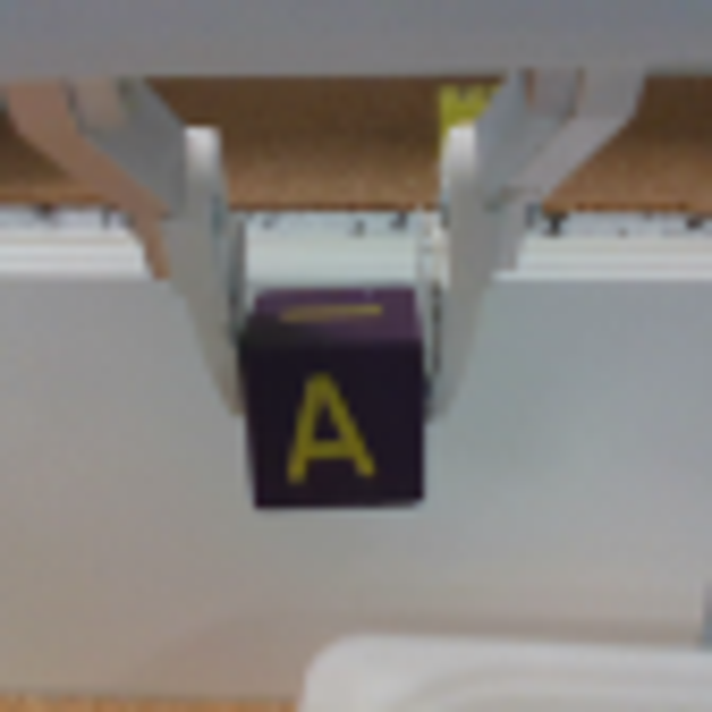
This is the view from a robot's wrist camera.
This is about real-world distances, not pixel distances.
**Question:** Can you measure the point at (690, 224) to the point at (224, 639)?
**Answer:** 293 mm

**Question:** For the log: distance between the point at (250, 546) and the point at (4, 233)?
**Answer:** 178 mm

**Question:** Give me the direct distance from the point at (529, 461) to the point at (682, 529).
**Answer:** 80 mm

**Question:** Less than 900 mm between the lens and the point at (529, 461)?
**Answer:** yes

**Question:** Which of the point at (4, 233) and the point at (275, 156) is the camera farther from?
**Answer:** the point at (275, 156)

**Question:** What distance is the point at (690, 224) from the camera at?
**Answer:** 385 mm

**Question:** Along the viewing direction, how far away is the point at (250, 546)?
**Answer:** 418 mm

